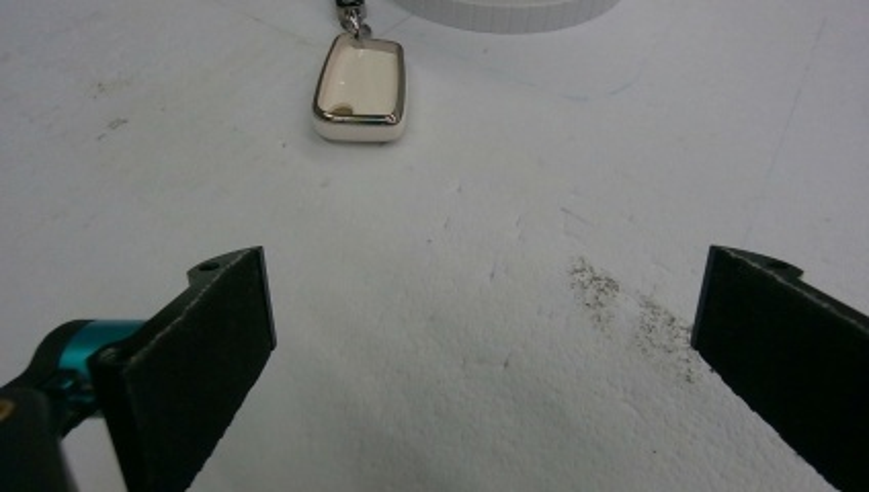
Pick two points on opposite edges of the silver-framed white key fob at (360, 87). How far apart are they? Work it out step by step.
True span ~ 3.8 cm
Opposite edges: (318, 87), (404, 87)
Apparent span = 404 - 318 = 86 px
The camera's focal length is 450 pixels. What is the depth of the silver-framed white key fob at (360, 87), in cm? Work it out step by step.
Distance = focal length * true span / apparent span = 450 * 3.8 / 86 = 19.9 cm
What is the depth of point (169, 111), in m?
0.21
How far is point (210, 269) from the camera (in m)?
0.08
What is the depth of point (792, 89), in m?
0.22
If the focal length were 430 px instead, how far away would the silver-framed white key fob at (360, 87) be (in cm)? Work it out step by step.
Distance = focal length * true span / apparent span = 430 * 3.8 / 86 = 19.0 cm
